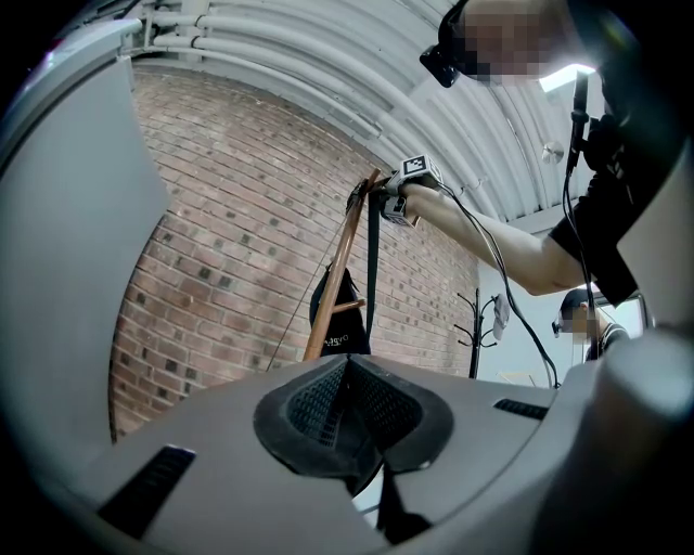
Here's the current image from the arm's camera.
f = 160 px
Question: Determine the distance from the point at [402, 323] to the point at [447, 322].
[A] 256mm
[B] 1159mm
[C] 545mm
Answer: [C]

Question: So how far away from us is the point at [395, 172] in this picture?
[A] 219mm
[B] 337mm
[C] 93mm
[D] 142mm
Answer: [B]

Question: From this vantage point, how far off is the point at [326, 243]?
[A] 1112mm
[B] 1682mm
[C] 2543mm
[D] 736mm
Answer: [D]

Question: Is the point at [402, 323] or is the point at [445, 270] the farther one from the camera?
[A] the point at [402, 323]
[B] the point at [445, 270]
Answer: [B]

Question: Between the point at [287, 325] and the point at [427, 280], how far is it?
[A] 956mm
[B] 664mm
Answer: [A]

Question: Report the point-to-point distance between the point at [395, 172] and the point at [326, 243].
[A] 753mm
[B] 1243mm
[C] 456mm
Answer: [C]

Question: Give me the range from the camera to the point at [427, 280].
[A] 713mm
[B] 1087mm
Answer: [B]

